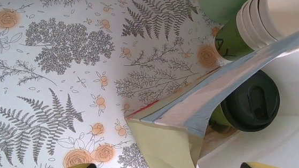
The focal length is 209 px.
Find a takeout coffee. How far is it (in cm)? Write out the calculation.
Pixel: (252, 101)
Endpoints: (230, 126), (276, 85)
Apparent size = sqrt((276 - 230)**2 + (126 - 85)**2) = 62 px
Real size ~ 8.2 cm
Distance = focal length * real size / apparent size = 209 * 8.2 / 62 = 27.6 cm
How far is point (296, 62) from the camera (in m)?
0.267
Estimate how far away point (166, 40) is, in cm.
38.0
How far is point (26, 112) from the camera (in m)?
0.304
